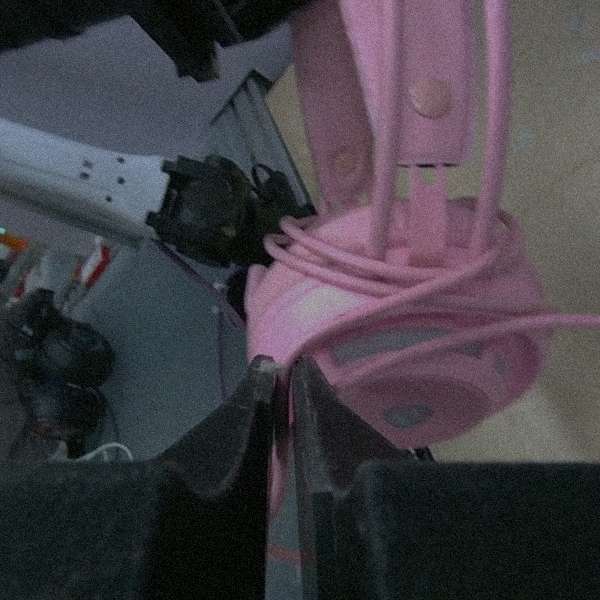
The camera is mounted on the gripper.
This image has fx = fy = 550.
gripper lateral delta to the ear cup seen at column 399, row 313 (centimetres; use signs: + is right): 3.4
